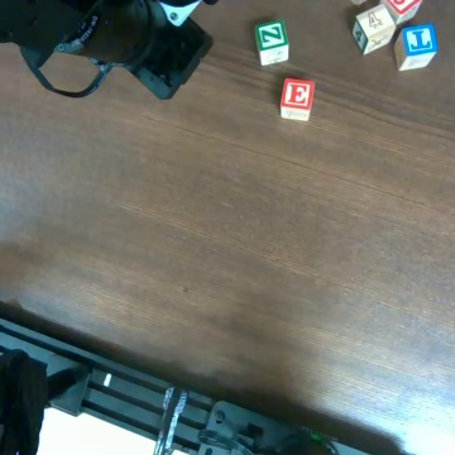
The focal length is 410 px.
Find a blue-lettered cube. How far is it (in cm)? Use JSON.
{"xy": [415, 44], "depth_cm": 40.5}
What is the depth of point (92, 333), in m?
0.439
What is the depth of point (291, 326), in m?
0.418
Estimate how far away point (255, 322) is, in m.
0.422
